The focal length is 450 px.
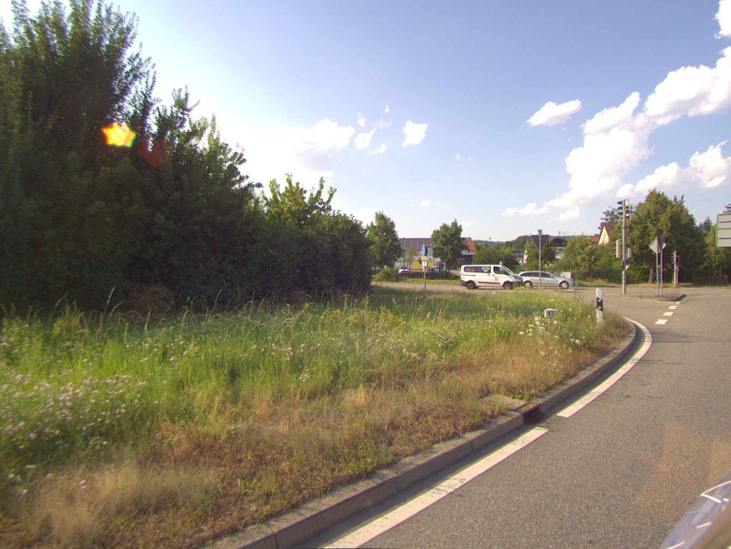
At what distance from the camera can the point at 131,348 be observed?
585cm

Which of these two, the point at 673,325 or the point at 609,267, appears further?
the point at 609,267

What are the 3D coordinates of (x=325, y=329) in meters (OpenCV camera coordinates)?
(-0.63, 0.81, 7.03)

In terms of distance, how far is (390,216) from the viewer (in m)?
68.2

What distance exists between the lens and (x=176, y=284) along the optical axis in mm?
13236

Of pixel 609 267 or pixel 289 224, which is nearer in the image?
pixel 289 224

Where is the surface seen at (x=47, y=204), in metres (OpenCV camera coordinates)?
(-7.64, -1.61, 10.63)

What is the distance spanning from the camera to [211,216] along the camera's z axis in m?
13.3

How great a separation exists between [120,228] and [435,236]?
57.4m

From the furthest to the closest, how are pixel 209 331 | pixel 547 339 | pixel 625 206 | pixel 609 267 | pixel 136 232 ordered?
pixel 609 267 → pixel 625 206 → pixel 136 232 → pixel 547 339 → pixel 209 331

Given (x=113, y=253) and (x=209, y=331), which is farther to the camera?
(x=113, y=253)

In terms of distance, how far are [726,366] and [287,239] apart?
13435 mm

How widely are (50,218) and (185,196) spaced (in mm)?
3313

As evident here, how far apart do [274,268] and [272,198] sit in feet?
17.1

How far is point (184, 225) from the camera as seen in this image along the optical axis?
13.0 m

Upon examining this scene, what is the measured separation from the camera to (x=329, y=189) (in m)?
21.7

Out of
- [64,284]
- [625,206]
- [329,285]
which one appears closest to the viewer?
[64,284]

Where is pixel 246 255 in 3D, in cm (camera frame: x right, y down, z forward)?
(-386, -57, 1456)

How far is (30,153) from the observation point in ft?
34.7

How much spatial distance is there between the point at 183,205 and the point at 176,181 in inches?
85.8

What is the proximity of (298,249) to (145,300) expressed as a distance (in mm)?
6188

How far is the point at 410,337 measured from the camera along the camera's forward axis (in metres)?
6.97

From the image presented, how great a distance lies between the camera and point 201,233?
44.0 feet
